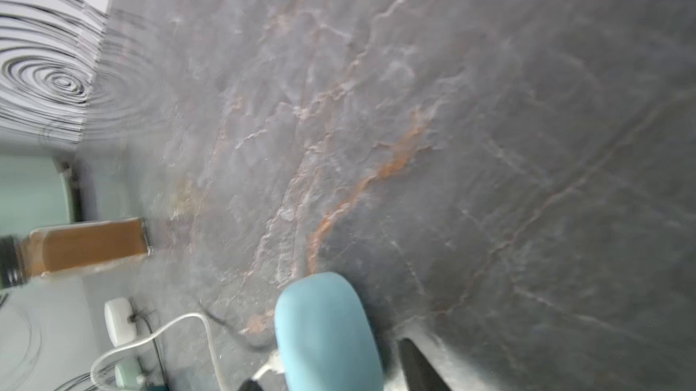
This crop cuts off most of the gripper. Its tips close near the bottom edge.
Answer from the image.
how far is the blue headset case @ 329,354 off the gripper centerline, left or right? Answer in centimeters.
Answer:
0.6 centimeters left.
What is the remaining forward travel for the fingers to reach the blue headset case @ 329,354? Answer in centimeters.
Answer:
1.5 centimeters.
